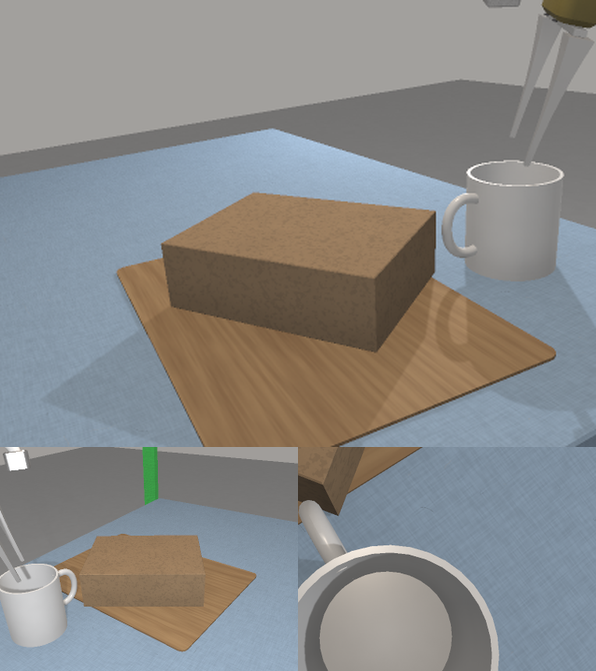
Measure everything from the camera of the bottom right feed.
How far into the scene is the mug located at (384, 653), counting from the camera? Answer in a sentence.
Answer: The mug located at (384, 653) sits 235 millimeters from the camera.
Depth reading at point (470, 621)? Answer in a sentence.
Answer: The camera sees point (470, 621) at a depth of 184 millimeters.
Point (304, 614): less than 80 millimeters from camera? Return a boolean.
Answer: false
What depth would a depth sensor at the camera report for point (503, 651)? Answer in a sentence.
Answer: Measured from the camera, point (503, 651) is 252 millimeters away.
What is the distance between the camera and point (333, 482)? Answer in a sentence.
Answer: From the viewpoint of this photo, point (333, 482) is 197 millimeters away.
